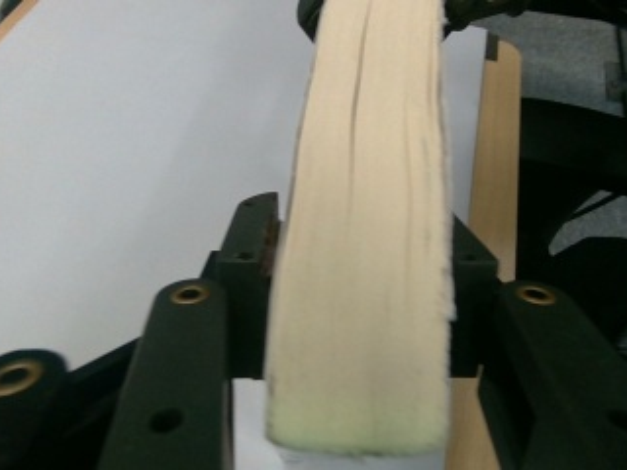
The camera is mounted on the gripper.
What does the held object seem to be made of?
It seems to be made of many sheets of paper.
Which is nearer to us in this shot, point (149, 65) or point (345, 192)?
That's point (345, 192).
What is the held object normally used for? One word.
Reading
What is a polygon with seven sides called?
A polygon with seven sides is called a heptagon.
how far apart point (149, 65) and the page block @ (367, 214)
Around 43.9 cm.
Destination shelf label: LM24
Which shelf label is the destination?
LM24
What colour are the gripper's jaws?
Black
